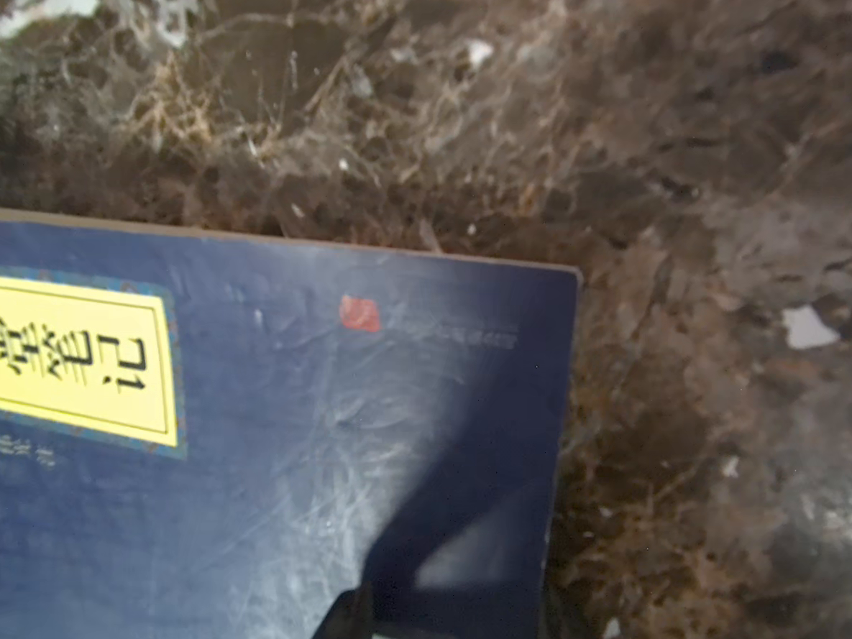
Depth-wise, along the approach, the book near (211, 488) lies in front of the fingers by 0.6 in.
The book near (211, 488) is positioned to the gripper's left.
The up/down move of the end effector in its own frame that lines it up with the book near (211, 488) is 0.6 in up.
